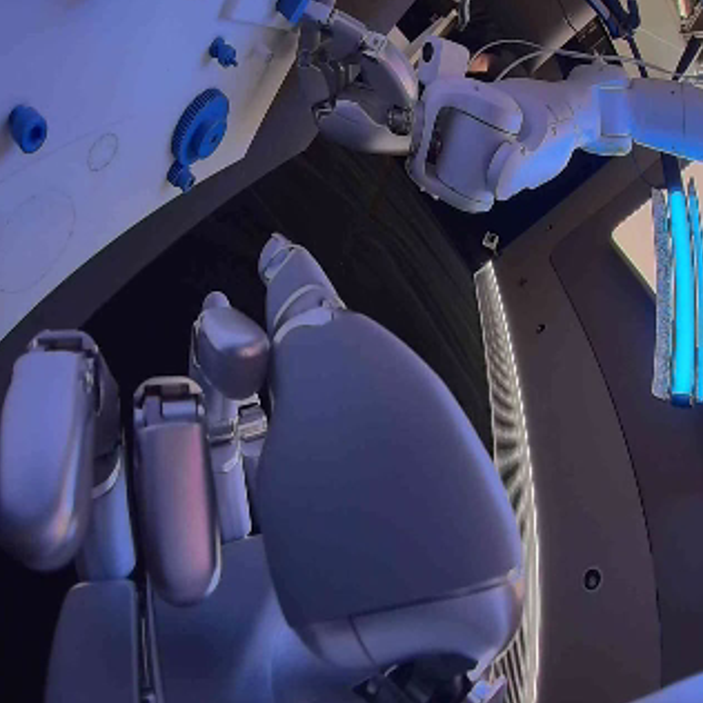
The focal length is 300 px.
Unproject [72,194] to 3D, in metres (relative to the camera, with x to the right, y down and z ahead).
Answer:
(-0.166, -0.080, 0.120)

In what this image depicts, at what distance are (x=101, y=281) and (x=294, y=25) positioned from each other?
27.5cm

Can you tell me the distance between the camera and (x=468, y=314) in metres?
2.688

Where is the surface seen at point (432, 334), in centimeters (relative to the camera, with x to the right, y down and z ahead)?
(52.1, -8.5, 190.2)

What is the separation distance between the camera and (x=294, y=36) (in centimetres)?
24.2

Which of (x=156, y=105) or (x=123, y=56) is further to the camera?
(x=156, y=105)

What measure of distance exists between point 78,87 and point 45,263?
104 millimetres

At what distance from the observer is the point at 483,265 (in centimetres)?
332.8

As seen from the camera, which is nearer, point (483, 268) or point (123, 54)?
point (123, 54)

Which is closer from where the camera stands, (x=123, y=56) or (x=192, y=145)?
(x=123, y=56)

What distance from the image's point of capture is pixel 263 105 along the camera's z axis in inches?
11.84

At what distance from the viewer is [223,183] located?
371mm

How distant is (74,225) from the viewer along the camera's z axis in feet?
0.452

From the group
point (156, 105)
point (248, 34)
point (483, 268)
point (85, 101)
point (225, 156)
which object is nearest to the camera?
point (85, 101)

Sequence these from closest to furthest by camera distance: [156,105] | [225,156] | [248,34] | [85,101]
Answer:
[85,101], [156,105], [248,34], [225,156]

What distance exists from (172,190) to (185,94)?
0.322ft

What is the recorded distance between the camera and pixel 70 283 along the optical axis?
169 millimetres

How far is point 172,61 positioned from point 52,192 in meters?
0.098

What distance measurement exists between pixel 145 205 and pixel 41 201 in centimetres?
12.2

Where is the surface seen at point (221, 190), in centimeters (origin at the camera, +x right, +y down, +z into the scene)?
(-18.3, -19.1, 38.3)

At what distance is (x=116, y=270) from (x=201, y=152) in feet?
0.446

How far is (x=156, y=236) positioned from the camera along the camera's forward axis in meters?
0.280

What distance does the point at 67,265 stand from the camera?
15.3 centimetres
